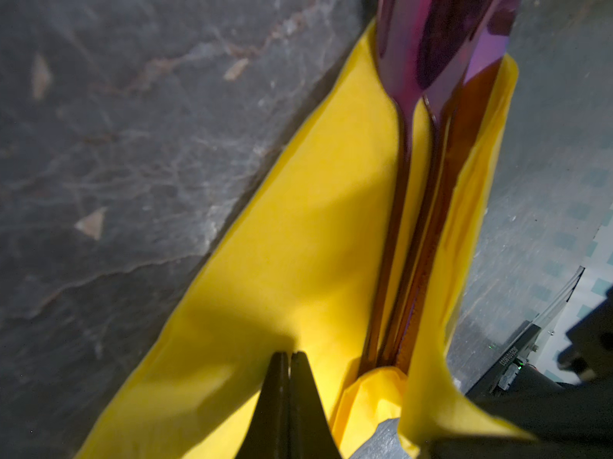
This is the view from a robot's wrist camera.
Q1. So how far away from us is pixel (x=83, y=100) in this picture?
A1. 4.1 cm

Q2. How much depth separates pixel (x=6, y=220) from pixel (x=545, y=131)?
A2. 12.8 cm

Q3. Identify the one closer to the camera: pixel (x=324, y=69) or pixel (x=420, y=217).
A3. Pixel (x=324, y=69)

